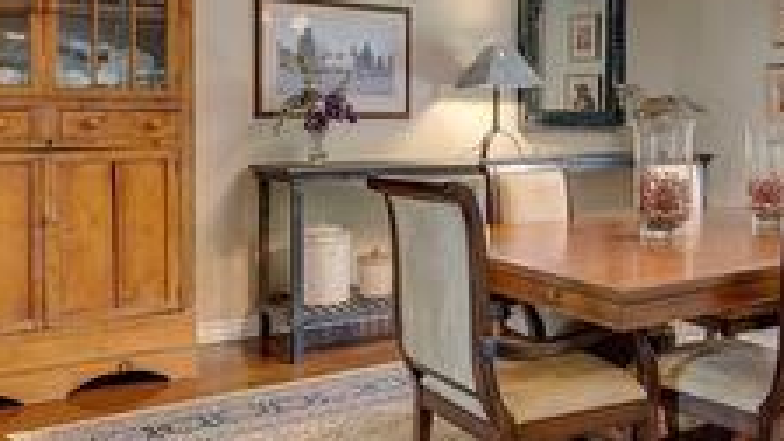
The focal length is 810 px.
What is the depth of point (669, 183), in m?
2.575
